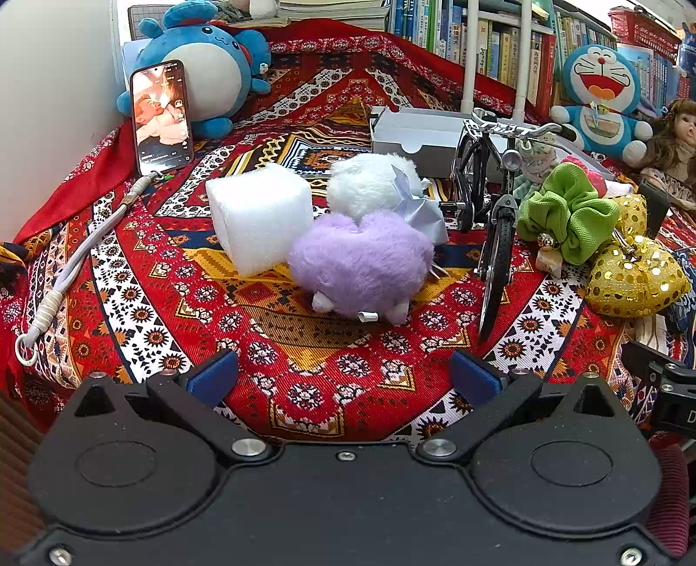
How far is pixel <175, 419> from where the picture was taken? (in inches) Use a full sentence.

In camera coordinates, pixel <175, 419> has a depth of 2.8 in.

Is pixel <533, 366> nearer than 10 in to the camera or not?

yes

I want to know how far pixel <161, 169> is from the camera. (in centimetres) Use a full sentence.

Relative to the camera, pixel <161, 169> sits at a depth of 34.6 cm.

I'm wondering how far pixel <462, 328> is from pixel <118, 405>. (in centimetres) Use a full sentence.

Pixel <118, 405> and pixel <462, 328> sit about 16.0 cm from each other.

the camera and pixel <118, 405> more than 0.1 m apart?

no

